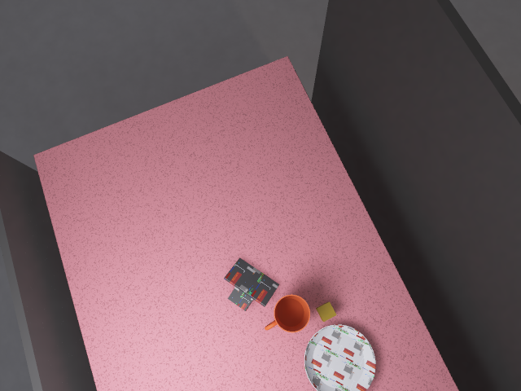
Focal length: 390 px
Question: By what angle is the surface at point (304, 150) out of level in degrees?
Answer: 0°

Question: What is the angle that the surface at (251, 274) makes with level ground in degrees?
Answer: 27°

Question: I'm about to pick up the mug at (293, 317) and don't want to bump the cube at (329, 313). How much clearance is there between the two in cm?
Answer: 3 cm

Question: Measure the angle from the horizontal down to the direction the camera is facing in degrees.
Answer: 74°

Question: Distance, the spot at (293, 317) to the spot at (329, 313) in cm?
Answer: 9 cm

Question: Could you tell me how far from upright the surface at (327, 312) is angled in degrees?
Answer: 90°

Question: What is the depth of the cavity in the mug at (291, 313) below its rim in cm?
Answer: 10 cm

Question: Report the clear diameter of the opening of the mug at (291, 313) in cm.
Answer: 8 cm

